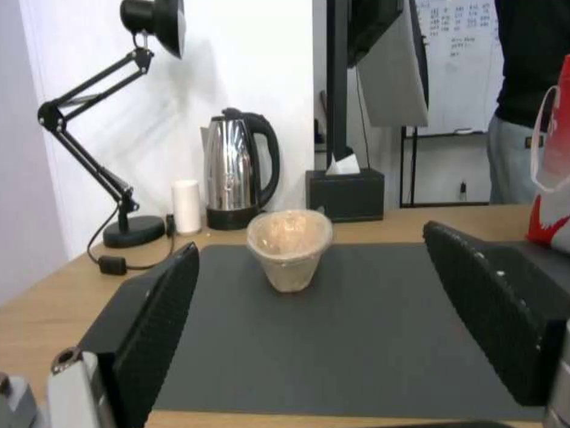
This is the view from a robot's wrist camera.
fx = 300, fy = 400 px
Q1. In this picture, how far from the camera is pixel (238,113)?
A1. 0.765 meters

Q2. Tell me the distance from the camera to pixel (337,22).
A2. 0.903 meters

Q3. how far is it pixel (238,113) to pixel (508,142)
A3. 1.086 meters

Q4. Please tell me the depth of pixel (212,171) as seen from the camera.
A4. 0.757 meters

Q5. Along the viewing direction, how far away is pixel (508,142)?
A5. 1.166 meters

